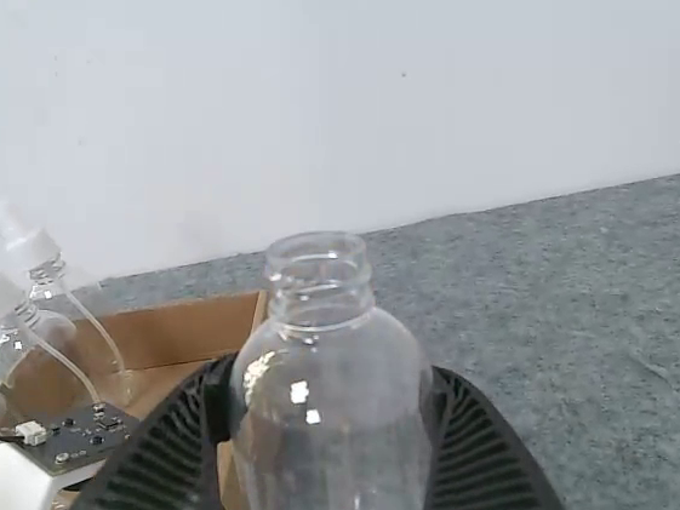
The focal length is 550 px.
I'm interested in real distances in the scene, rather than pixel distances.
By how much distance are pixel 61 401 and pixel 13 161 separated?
0.224 metres

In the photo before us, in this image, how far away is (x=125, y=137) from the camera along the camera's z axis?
0.456 metres

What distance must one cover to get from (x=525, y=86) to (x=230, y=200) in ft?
0.870

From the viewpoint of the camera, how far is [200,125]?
1.482 feet

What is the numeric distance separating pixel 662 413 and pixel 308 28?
344 mm

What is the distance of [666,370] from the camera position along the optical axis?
30.0cm

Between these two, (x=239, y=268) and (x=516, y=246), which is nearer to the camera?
(x=516, y=246)

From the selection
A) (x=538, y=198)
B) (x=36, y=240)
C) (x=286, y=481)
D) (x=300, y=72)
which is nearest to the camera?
(x=286, y=481)

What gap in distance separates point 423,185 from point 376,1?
155 millimetres

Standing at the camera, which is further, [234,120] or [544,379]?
[234,120]

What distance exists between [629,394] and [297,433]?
250mm

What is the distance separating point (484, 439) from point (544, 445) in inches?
8.08

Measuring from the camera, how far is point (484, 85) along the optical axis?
43.9 centimetres

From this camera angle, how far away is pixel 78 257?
0.513 meters

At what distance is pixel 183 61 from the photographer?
0.426 meters

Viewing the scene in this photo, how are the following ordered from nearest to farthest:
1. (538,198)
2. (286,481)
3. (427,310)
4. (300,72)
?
(286,481)
(427,310)
(300,72)
(538,198)

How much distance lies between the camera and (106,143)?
1.504 ft

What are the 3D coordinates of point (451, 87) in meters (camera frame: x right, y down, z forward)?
(0.090, -0.134, 0.439)

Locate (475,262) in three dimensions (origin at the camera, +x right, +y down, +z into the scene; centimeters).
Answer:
(10.6, 0.6, 42.6)

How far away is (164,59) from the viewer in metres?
0.425

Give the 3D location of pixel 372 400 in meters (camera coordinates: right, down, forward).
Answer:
(0.006, 0.028, 0.106)

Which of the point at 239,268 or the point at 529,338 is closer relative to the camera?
the point at 529,338

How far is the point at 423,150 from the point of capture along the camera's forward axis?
1.530 ft
